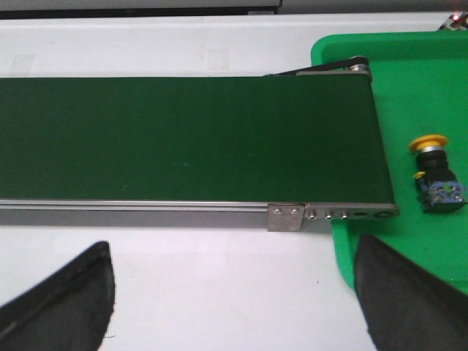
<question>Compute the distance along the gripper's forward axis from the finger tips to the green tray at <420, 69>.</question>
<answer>38.1 cm</answer>
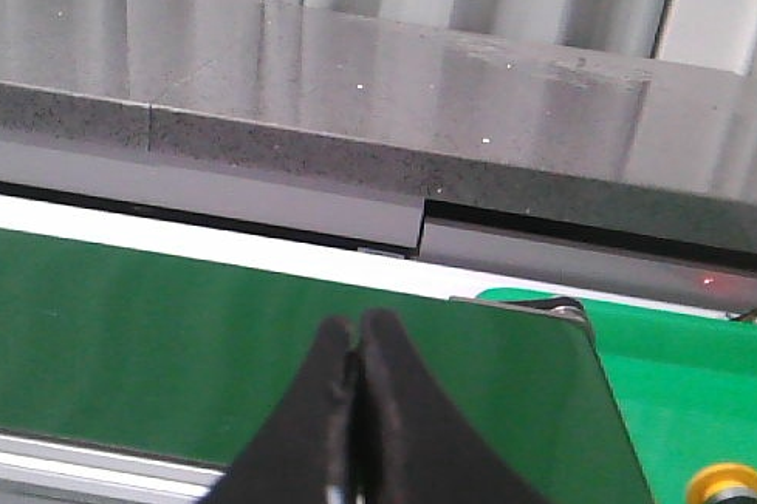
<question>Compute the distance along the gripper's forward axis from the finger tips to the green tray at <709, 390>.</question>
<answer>31.1 cm</answer>
